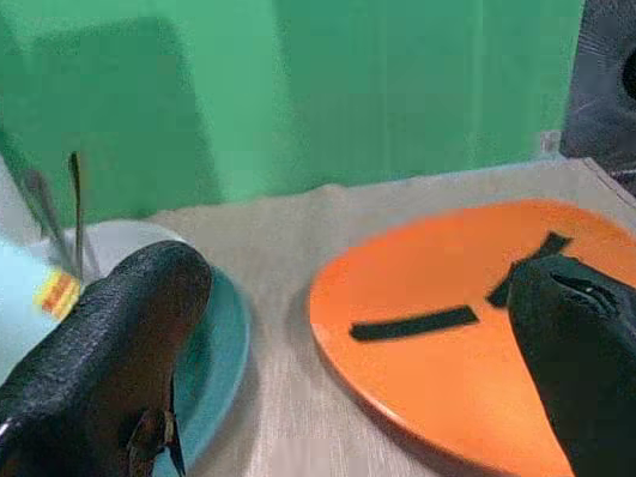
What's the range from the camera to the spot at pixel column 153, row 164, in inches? ~18.1 in
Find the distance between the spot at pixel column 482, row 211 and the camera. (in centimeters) ~39.6 cm
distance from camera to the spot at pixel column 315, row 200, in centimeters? ~46.8 cm
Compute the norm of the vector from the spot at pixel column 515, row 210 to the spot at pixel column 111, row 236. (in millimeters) ~305 mm
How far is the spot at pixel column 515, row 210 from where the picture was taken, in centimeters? ~38.8 cm
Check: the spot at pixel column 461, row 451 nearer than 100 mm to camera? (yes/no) no
